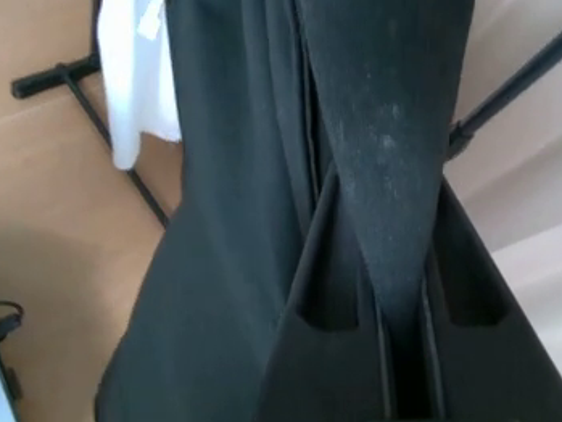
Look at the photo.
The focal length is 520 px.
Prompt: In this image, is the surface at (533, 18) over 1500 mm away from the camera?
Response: no

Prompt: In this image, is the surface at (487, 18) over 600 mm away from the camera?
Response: yes

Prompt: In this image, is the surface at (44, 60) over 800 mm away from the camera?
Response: yes

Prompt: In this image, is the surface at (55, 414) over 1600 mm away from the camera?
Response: no

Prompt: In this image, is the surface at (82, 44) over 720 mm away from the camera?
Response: yes

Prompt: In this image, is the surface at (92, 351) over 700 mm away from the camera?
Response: yes

